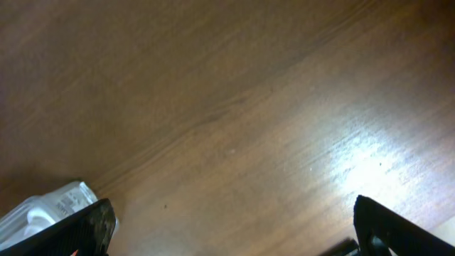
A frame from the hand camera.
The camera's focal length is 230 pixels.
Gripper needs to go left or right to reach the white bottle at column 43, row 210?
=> Left, no doubt.
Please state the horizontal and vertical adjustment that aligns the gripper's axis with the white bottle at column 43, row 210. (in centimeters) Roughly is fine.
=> It's 24 cm left and 15 cm down.
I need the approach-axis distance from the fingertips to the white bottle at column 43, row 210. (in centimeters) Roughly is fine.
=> About 16 cm along the axis.
